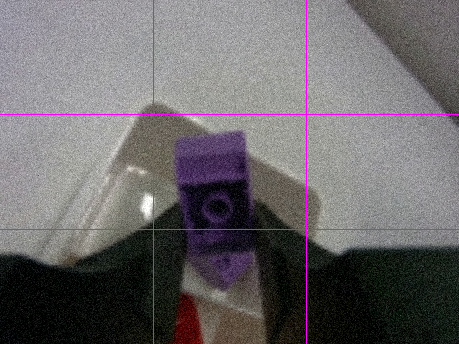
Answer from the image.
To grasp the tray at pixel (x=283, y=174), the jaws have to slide right.
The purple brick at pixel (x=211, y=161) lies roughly 0.035 m from the fingertips.
